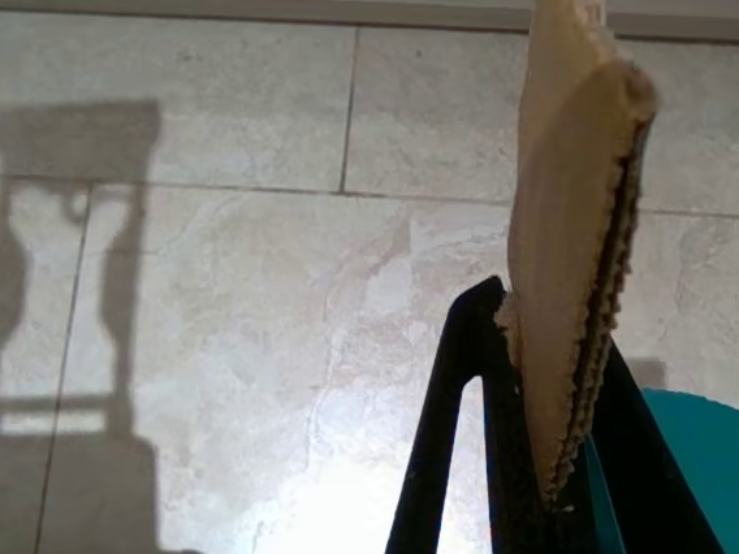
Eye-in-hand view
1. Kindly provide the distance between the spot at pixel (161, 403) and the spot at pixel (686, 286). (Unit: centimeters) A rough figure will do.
40 centimeters
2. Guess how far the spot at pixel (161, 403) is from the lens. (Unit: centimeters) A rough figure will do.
64 centimeters
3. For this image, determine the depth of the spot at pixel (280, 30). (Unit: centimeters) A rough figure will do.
70 centimeters
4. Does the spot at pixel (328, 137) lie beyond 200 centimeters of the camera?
Nope
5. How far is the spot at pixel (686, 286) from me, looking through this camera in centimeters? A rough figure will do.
62 centimeters
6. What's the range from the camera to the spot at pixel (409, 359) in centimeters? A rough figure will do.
63 centimeters
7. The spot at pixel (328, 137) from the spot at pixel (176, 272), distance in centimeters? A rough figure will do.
16 centimeters
